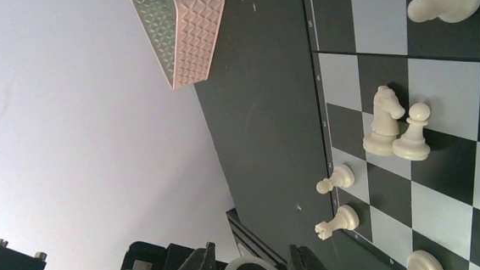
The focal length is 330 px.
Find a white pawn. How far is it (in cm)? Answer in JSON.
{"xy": [410, 147], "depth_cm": 14.6}
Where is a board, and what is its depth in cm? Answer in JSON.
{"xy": [448, 205], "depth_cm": 15.5}
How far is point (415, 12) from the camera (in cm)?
11.0
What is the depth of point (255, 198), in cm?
47.1
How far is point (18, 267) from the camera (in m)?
0.139
